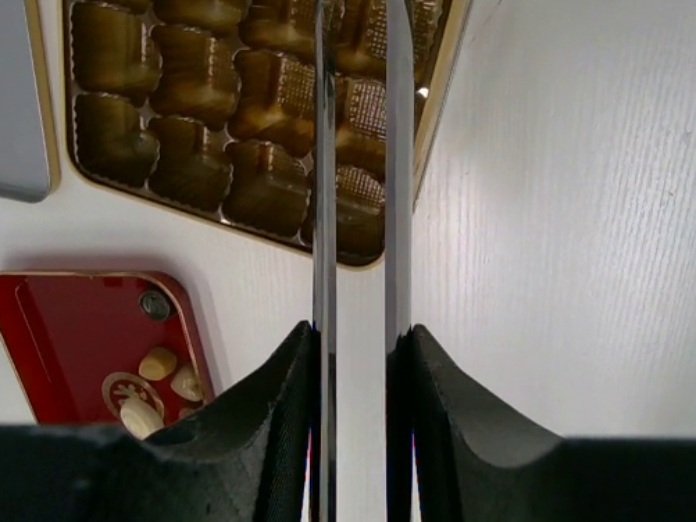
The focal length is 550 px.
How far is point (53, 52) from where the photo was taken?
328 millimetres

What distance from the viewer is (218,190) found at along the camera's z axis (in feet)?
0.941

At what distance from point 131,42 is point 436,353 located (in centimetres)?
24.5

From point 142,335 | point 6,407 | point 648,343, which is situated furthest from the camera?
point 6,407

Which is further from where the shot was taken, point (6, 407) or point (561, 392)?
point (6, 407)

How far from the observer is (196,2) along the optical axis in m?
0.263

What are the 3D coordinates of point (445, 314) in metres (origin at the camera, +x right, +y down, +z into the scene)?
(0.059, 0.032, 0.325)

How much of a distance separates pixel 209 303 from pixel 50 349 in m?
0.157

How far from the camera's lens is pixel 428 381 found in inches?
3.98

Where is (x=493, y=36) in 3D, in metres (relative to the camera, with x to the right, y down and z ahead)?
(0.070, -0.108, 0.259)

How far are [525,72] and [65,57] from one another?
0.728ft

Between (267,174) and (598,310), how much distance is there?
0.643 feet

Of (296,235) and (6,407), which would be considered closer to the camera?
(296,235)

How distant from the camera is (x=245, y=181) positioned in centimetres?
28.7

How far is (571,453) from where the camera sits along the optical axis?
35mm

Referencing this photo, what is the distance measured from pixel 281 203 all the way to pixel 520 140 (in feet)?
0.416

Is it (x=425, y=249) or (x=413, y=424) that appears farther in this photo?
(x=425, y=249)

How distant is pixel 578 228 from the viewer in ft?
0.925

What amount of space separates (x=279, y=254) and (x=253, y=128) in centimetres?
9.5

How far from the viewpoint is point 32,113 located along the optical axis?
349mm

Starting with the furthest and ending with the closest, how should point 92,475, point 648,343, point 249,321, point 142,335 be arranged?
point 142,335 → point 249,321 → point 648,343 → point 92,475

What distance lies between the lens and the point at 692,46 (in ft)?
0.776

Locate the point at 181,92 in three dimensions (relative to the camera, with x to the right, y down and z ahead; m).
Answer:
(-0.083, -0.085, 0.277)
